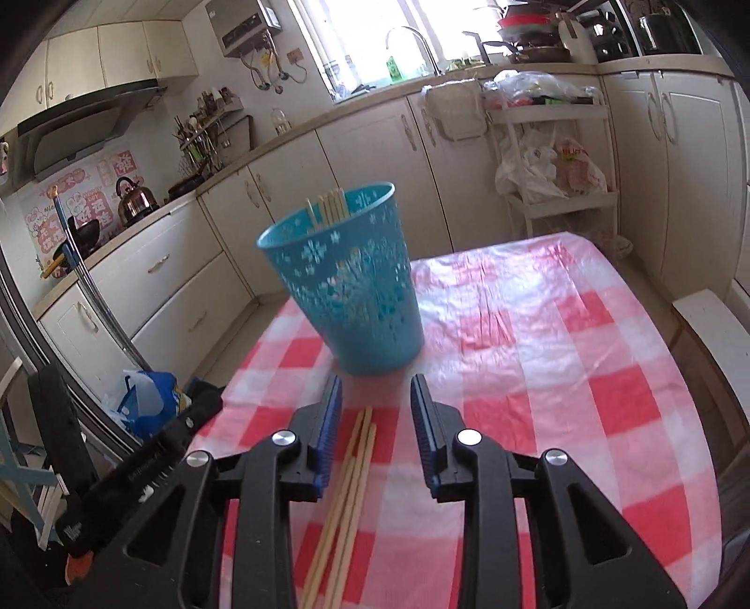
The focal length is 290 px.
How far should the jaws open to grab the teal perforated bin @ column 347, row 290?
A: 2.4 inches
B: 4.1 inches
Answer:
B
Please determine how far apart the loose chopsticks @ column 349, row 492 and the checked desk @ column 586, row 375 are.
A: 4.5 inches
B: 2.4 inches
C: 8.2 inches
Answer:
C
How far off is the teal perforated bin @ column 347, row 290 from whoever took this picture?
A: 12.4 inches
B: 18.4 inches
C: 5.7 inches
D: 8.4 inches
Answer:
D
